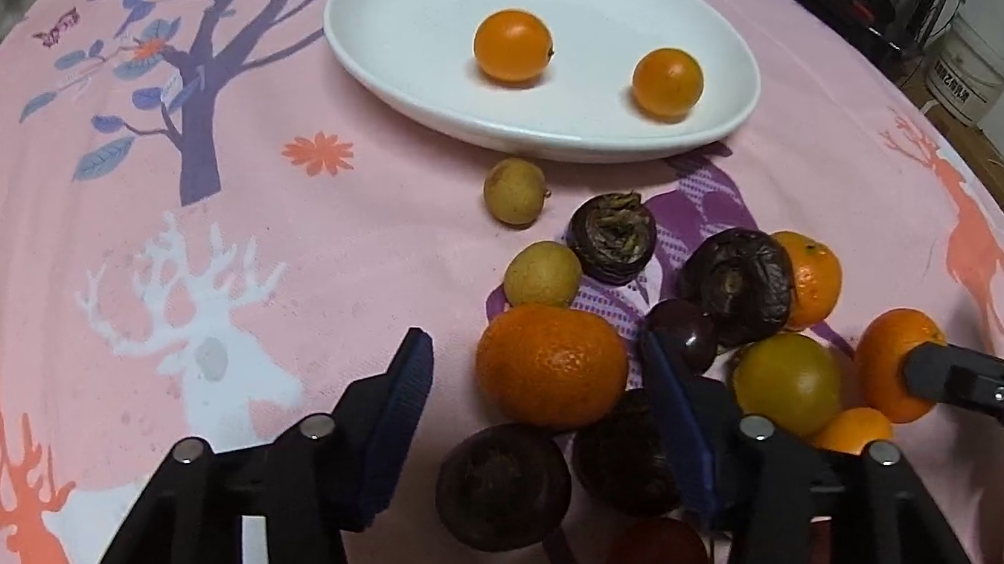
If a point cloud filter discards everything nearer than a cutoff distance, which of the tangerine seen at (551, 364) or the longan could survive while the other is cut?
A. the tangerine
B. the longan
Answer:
B
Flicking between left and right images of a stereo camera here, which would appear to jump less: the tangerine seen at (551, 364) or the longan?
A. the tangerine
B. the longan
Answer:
B
